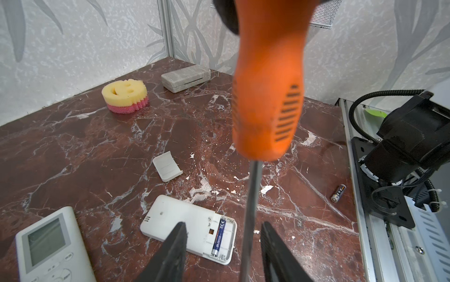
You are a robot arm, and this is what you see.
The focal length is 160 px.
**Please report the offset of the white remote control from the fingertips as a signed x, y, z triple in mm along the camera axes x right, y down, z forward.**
[-203, 75, 92]

